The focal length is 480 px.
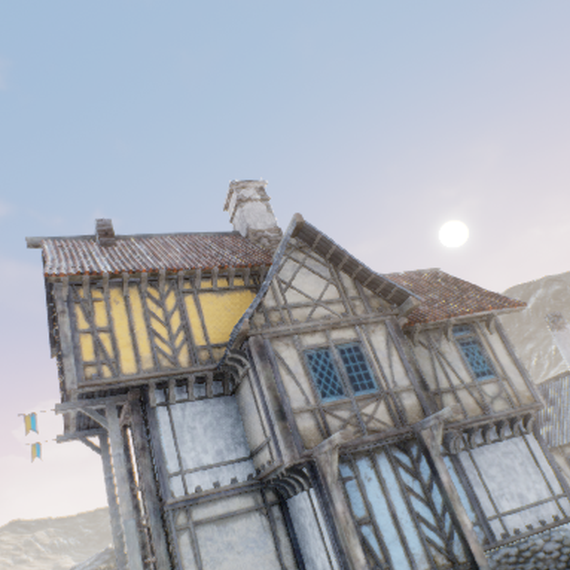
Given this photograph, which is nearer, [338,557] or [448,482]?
[338,557]

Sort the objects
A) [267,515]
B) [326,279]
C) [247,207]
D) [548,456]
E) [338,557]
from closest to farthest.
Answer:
[338,557], [267,515], [326,279], [548,456], [247,207]

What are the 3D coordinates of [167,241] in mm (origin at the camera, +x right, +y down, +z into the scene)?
(-4053, -1421, 15961)

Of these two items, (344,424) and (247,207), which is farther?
(247,207)

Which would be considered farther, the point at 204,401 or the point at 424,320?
the point at 424,320

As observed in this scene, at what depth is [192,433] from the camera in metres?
11.8

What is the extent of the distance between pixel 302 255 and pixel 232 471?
5.98 metres

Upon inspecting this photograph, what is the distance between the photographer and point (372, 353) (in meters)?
12.1

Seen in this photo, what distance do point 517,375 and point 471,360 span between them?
1.48 metres

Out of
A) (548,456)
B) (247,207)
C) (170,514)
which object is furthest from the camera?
(247,207)

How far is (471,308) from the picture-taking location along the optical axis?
15216mm

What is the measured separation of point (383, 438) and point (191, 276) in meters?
6.79

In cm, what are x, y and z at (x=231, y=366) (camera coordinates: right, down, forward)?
(-145, 218, 1229)

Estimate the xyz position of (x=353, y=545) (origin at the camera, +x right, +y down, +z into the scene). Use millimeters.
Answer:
(1304, 5111, 9133)

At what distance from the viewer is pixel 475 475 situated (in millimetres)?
13191

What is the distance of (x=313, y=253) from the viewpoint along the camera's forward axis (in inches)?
526

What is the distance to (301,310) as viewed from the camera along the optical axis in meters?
12.2

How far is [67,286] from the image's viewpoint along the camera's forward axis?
1180cm

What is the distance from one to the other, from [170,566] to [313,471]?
425cm

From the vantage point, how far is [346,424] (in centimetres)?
1083

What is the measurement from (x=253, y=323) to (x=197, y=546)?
5.35 meters

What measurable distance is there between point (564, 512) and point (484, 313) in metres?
5.80

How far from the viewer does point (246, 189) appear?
18.3 m
